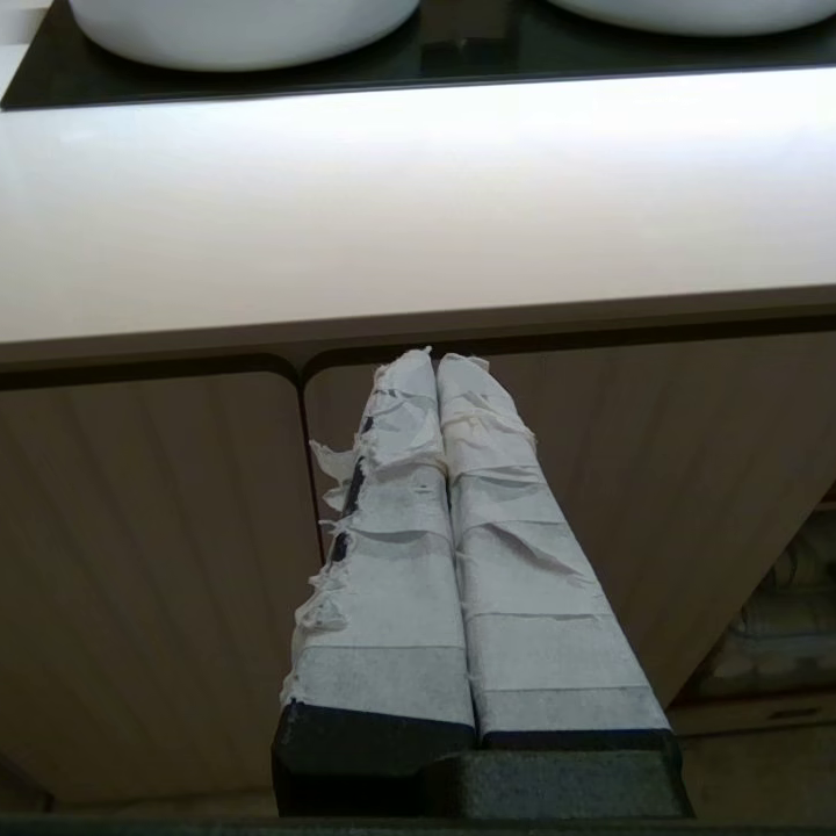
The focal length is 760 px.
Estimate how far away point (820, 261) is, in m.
0.445
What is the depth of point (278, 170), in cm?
52.3
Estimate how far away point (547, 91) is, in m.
0.591
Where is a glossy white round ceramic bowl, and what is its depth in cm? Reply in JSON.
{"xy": [208, 36], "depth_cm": 58.3}
